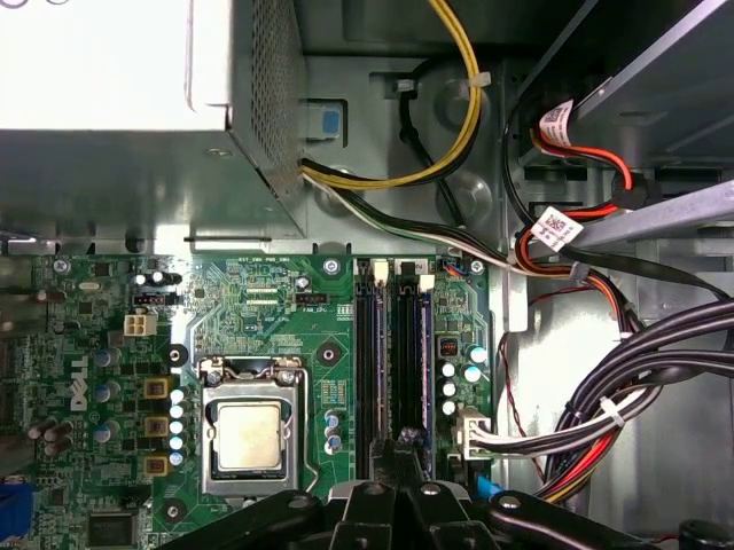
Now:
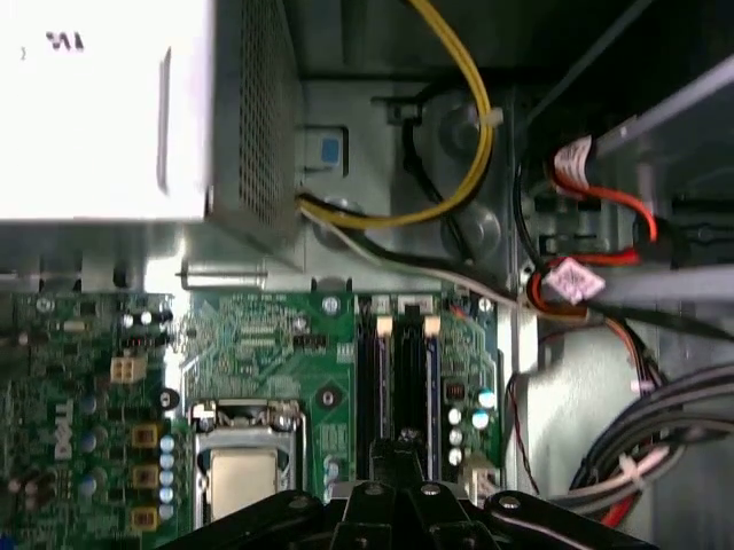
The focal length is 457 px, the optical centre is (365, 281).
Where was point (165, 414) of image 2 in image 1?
[175, 369]
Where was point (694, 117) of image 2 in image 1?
[662, 72]
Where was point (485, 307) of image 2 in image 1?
[477, 269]
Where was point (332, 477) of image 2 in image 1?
[332, 427]
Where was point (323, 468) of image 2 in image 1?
[324, 420]
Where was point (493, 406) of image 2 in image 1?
[485, 361]
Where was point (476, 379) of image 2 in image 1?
[469, 337]
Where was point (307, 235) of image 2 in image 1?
[309, 202]
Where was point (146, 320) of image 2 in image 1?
[157, 278]
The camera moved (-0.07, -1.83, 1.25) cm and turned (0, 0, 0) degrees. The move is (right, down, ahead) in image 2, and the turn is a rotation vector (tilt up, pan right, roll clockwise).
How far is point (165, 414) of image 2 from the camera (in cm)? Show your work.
Match in image 1: (175, 369)
Lens distortion: small
Without the rotation = (175, 369) rotated by (0, 0, 0) degrees = (175, 369)
Parallax in y = 369 − 414 = -45 px
Pixels from centre = 369 − 281 = 88 px
Depth = (focal length × move down − pixels from centre × move ahead) ÷ parallax = (457 × (-1.83) − 88 × 1.25) ÷ (-45) = (-836.31 − 110) ÷ (-45) = -946.31 ÷ (-45) = 21.0 cm
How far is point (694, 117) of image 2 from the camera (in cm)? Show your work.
Match in image 1: (662, 72)
Lens distortion: small
Without the rotation = (662, 72) rotated by (0, 0, 0) degrees = (662, 72)
Parallax in y = 72 − 117 = -45 px
Pixels from centre = 72 − 281 = -209 px
Depth = (focal length × move down − pixels from centre × move ahead) ÷ parallax = (457 × (-1.83) − (-209) × 1.25) ÷ (-45) = (-836.31 − (-261.25)) ÷ (-45) = -575.06 ÷ (-45) = 12.8 cm
